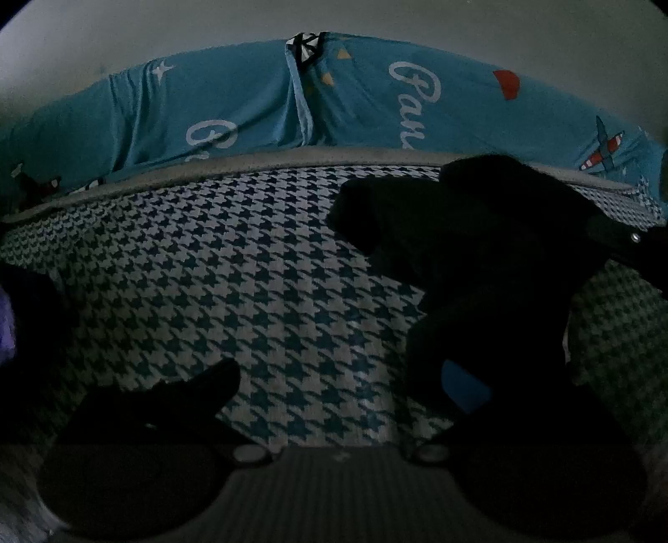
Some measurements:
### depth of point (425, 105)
It's about 0.39 m away.

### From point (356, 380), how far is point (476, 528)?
They're about 0.18 m apart.

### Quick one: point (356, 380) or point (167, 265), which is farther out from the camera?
My answer is point (167, 265).

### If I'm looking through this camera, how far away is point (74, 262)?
0.26 m.

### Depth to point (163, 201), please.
It's 0.33 m away.

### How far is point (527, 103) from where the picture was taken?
Roughly 0.40 m from the viewpoint.

